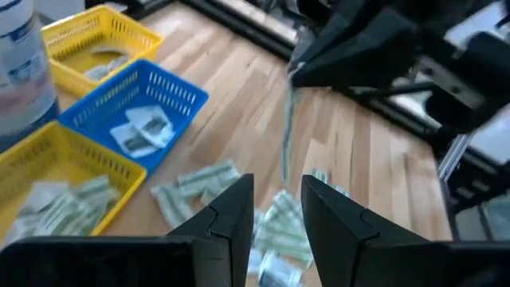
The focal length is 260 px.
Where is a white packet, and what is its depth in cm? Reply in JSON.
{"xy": [133, 143], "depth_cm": 33.8}
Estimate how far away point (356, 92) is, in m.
0.622
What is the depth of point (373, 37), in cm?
16.9
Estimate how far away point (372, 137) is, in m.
0.568
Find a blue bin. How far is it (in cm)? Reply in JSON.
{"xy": [144, 86], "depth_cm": 39.0}
